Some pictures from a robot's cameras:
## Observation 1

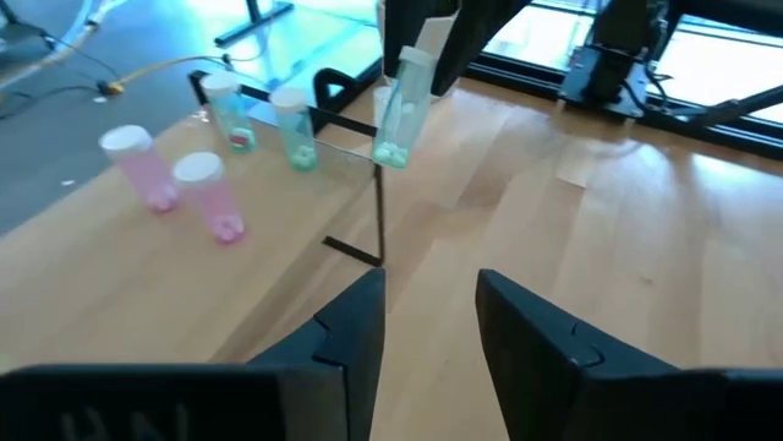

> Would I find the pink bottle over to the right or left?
Left.
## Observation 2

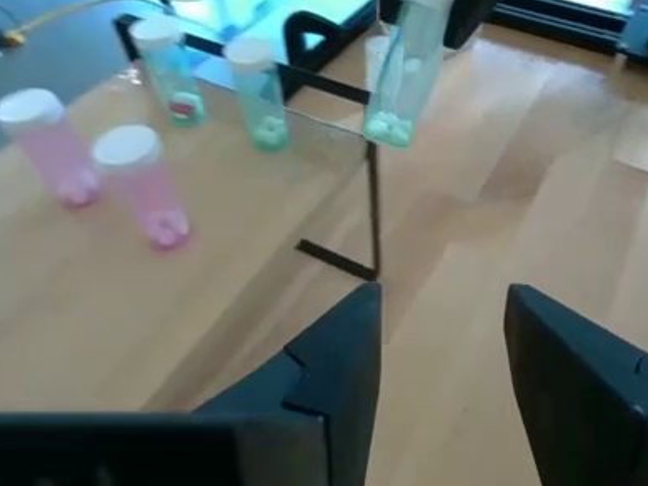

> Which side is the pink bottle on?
Left.
